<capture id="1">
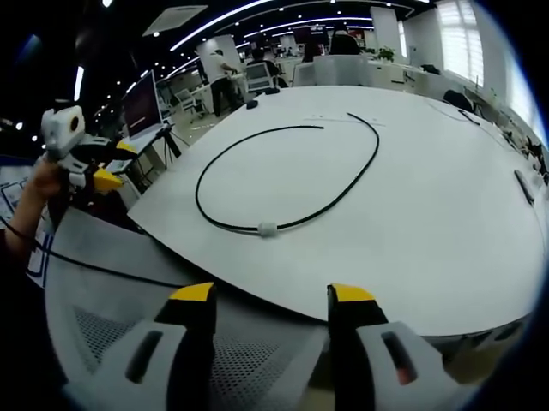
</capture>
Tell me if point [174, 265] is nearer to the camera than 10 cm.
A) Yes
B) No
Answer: B
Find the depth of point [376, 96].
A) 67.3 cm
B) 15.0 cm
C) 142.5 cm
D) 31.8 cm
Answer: A
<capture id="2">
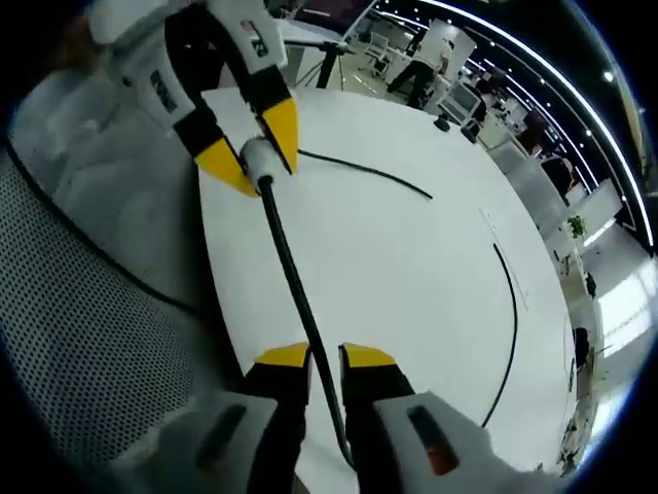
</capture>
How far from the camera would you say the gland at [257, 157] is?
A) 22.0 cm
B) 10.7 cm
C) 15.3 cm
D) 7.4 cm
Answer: B
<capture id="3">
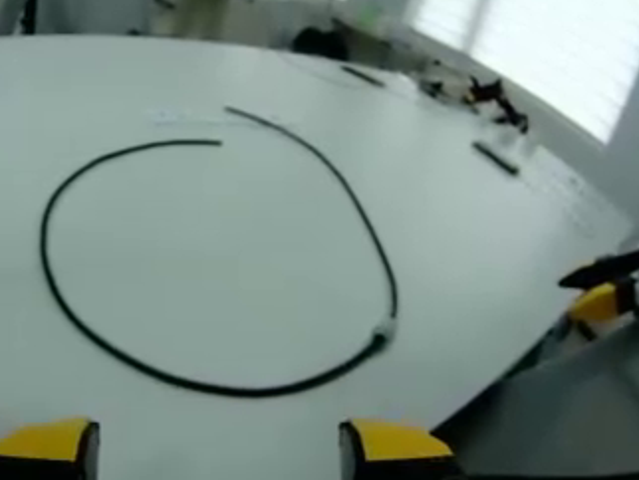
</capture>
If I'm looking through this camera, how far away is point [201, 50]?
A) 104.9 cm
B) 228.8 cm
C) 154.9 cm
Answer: A
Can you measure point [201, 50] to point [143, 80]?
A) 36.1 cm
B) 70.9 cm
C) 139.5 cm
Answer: A
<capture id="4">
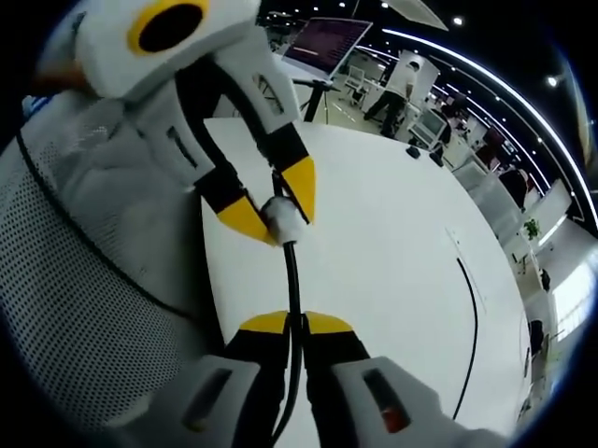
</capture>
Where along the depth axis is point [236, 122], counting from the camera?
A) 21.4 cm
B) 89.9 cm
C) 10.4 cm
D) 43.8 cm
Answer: D
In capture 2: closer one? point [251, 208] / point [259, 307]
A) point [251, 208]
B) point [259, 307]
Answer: B
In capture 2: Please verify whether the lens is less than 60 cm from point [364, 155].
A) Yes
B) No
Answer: A
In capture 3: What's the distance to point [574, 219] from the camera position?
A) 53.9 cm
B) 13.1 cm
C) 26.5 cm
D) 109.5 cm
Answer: D
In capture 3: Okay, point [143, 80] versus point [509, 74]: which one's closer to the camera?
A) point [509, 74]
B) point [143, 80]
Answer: B
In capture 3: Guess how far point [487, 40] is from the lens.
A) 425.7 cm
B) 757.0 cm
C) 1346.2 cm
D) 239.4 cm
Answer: D
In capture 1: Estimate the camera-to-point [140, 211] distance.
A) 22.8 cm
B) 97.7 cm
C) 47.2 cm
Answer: C
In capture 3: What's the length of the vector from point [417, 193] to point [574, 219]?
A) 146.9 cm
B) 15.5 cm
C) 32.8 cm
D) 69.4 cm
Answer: D
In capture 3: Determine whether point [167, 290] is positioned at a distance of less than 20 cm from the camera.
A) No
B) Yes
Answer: A
